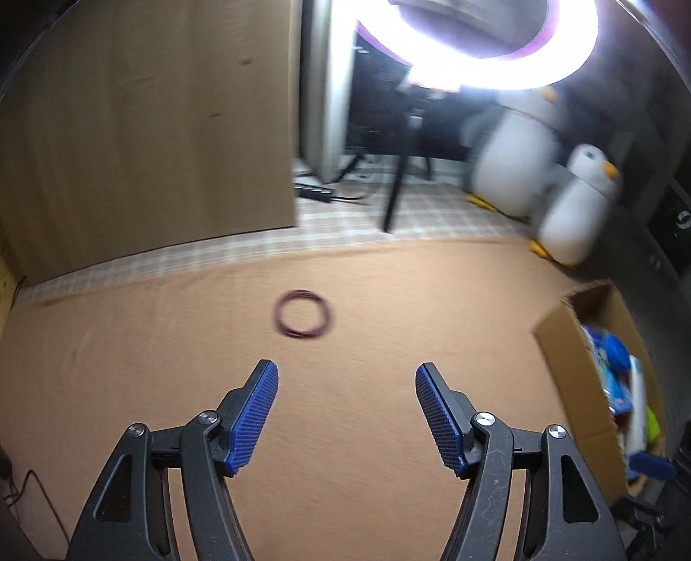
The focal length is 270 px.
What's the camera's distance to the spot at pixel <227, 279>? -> It's 26.5cm away.
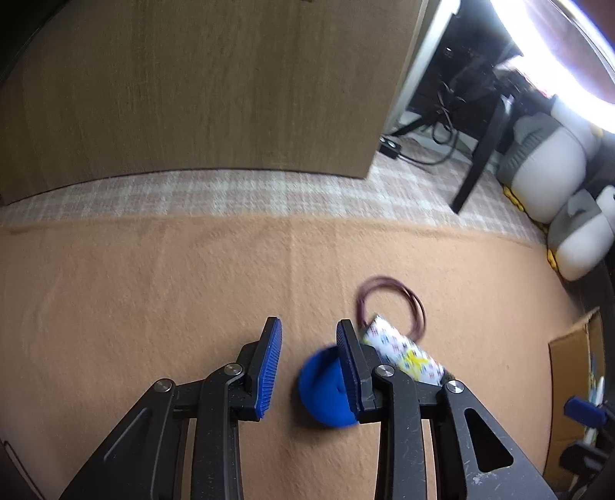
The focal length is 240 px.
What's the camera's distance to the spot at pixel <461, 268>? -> It's 18.9cm away.
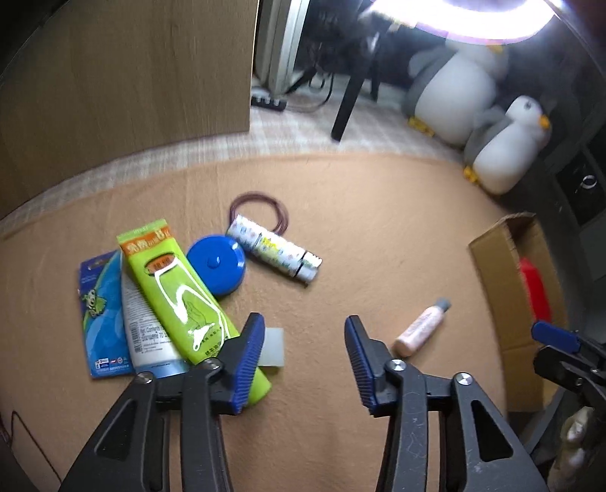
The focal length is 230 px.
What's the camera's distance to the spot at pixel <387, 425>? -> It's 15.7cm away.
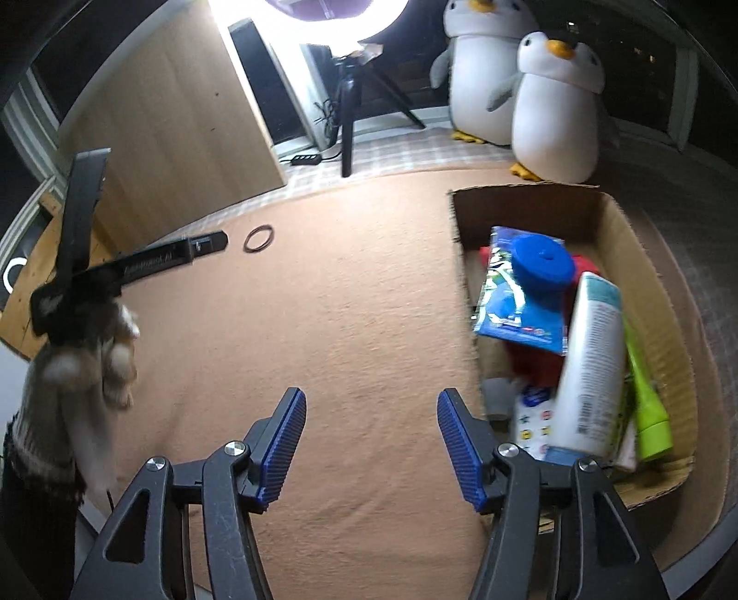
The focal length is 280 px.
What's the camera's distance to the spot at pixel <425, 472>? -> It's 18.6cm away.
